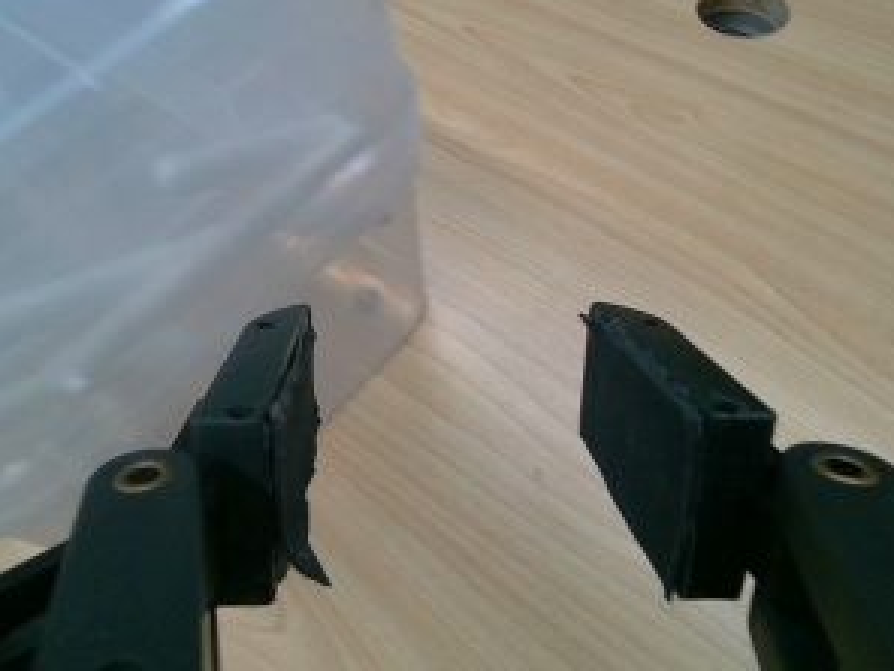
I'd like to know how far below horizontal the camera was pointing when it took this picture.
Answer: ~61 deg.
